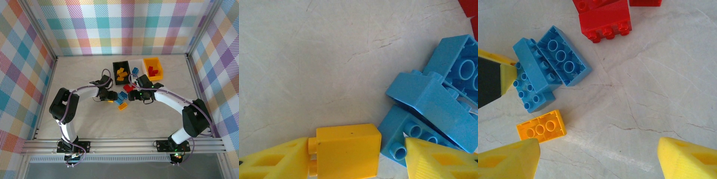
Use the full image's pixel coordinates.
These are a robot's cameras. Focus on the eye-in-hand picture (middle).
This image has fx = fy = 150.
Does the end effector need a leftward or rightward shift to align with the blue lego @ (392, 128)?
right
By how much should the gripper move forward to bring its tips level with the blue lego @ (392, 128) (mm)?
7
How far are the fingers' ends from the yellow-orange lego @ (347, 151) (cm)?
1.0
